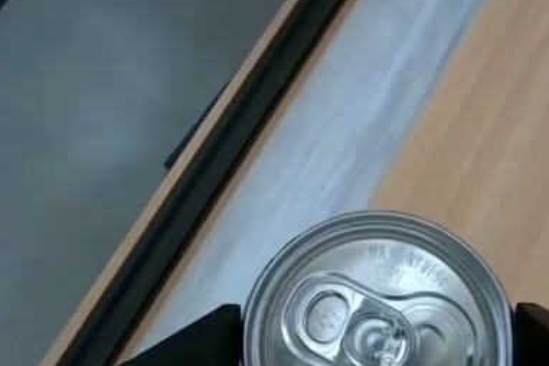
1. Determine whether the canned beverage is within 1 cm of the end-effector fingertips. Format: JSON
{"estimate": false}
